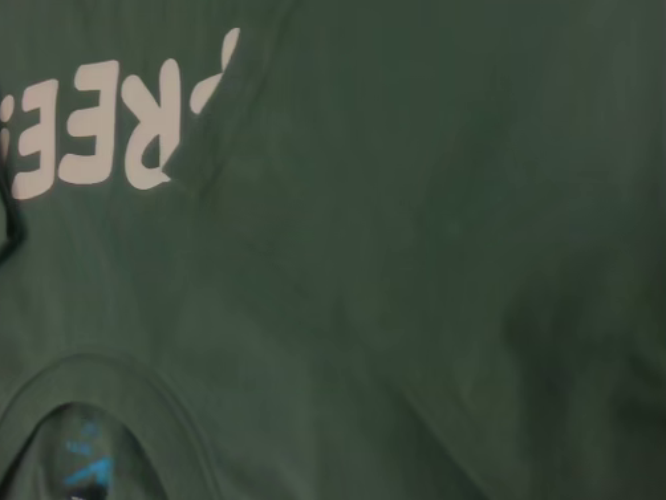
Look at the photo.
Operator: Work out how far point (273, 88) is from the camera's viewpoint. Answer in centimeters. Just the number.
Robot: 28.2
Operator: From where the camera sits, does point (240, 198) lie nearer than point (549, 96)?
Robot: No
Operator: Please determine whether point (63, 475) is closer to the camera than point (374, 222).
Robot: No
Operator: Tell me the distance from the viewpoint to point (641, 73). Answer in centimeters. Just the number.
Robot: 20.1
